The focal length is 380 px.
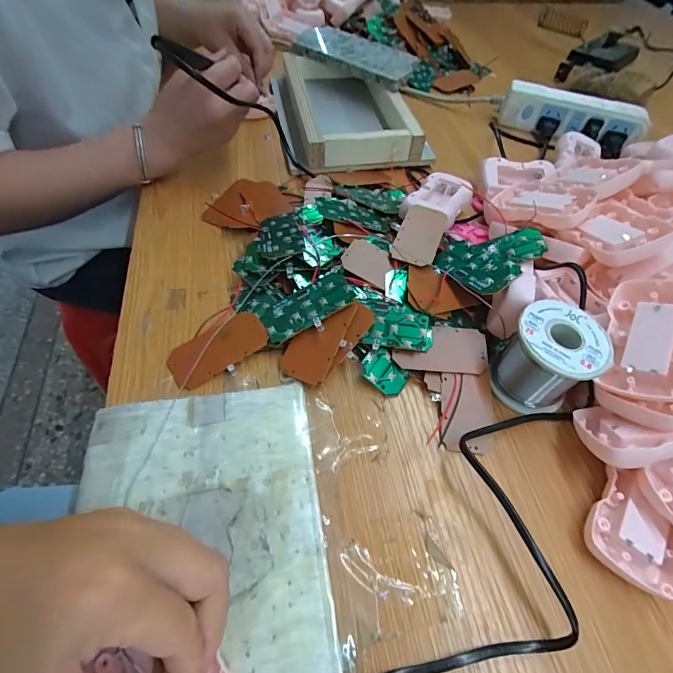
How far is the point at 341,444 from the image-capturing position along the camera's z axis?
26.9cm

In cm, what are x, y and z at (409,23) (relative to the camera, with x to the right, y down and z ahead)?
(13.0, -55.6, 66.6)

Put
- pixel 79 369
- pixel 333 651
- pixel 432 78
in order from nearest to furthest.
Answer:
1. pixel 333 651
2. pixel 432 78
3. pixel 79 369

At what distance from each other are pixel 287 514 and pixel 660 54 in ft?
3.747

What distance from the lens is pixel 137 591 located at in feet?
0.478

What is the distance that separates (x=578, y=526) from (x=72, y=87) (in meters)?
0.585

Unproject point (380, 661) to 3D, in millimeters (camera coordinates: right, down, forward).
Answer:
(23, 171, 205)

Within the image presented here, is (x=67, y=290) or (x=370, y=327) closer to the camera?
(x=370, y=327)

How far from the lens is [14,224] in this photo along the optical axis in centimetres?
37.9

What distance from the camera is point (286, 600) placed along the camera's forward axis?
0.214 metres

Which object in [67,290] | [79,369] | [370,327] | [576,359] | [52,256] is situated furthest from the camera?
[79,369]

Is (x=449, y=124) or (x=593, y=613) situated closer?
(x=593, y=613)

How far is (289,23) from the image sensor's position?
0.702 m

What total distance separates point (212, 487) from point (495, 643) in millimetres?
183

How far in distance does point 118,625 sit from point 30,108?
0.449 meters

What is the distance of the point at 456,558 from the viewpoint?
23.4cm

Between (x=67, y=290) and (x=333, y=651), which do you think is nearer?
(x=333, y=651)

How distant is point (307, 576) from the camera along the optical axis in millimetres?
221

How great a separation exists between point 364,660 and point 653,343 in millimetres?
264

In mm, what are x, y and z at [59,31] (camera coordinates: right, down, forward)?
(-263, -290, 367)

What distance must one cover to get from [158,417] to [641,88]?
0.797 meters

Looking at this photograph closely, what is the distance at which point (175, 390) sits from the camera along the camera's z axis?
0.932 feet

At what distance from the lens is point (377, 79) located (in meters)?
0.525
